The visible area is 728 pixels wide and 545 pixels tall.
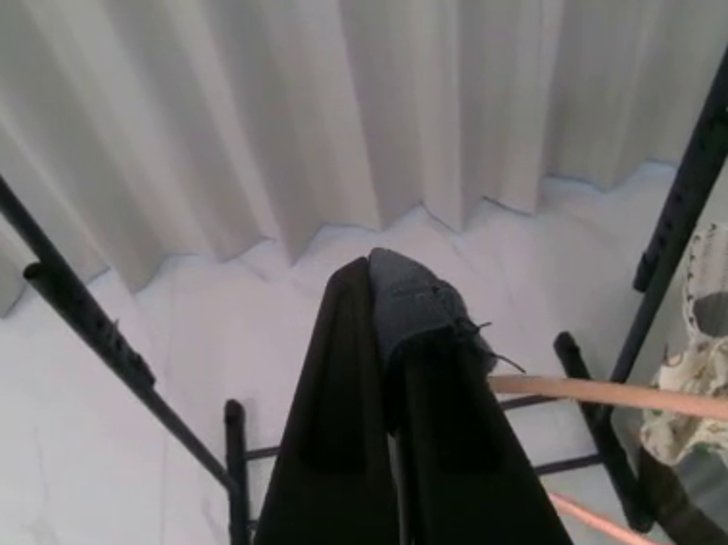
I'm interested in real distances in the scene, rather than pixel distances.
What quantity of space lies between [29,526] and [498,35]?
136.2 cm

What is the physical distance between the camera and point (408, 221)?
160.5 cm

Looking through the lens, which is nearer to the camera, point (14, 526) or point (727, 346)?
point (727, 346)

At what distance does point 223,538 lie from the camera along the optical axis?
1.169 meters

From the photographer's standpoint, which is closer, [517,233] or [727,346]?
[727,346]

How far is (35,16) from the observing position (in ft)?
3.476

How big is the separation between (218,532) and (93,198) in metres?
0.772

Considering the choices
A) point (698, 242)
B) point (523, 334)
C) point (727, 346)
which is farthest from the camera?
point (523, 334)

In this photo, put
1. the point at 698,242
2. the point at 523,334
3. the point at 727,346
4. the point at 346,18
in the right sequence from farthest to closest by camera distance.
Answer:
the point at 523,334 → the point at 346,18 → the point at 698,242 → the point at 727,346

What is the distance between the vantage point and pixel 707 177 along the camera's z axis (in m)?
0.701

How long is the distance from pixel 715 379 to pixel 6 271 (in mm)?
1552

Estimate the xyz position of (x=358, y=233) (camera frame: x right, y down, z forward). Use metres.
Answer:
(-0.015, -0.098, 1.596)

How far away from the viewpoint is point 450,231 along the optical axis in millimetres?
1575

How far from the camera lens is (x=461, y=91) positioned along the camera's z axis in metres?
1.268

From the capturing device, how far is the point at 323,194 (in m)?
1.515

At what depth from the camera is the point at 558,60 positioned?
1.246m

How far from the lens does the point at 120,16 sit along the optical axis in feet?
3.506

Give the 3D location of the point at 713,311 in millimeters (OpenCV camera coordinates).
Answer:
(578, 67, 1067)

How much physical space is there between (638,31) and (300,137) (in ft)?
2.295

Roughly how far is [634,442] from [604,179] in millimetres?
670

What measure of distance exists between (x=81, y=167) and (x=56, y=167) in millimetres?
53

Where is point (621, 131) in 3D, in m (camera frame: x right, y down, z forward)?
(0.570, -0.312, 1.436)

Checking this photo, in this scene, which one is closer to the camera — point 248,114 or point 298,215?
point 248,114
